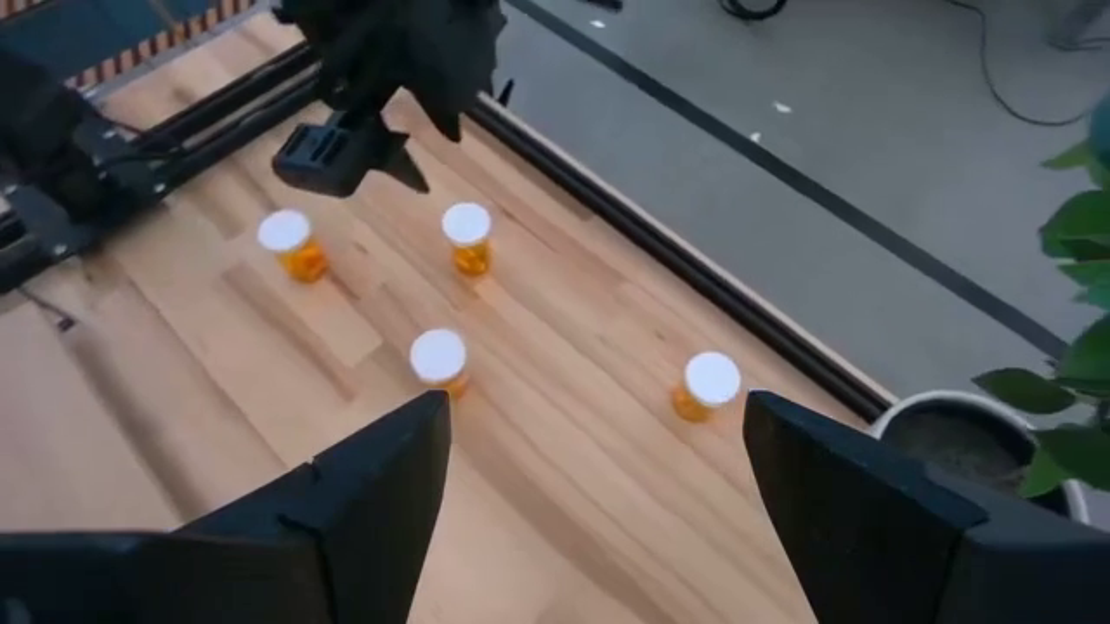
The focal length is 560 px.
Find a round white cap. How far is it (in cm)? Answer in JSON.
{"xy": [469, 224], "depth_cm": 52.1}
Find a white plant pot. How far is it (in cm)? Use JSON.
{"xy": [927, 397], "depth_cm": 37.8}
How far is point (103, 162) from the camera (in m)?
0.569
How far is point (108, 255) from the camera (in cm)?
57.5
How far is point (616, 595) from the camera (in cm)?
44.3
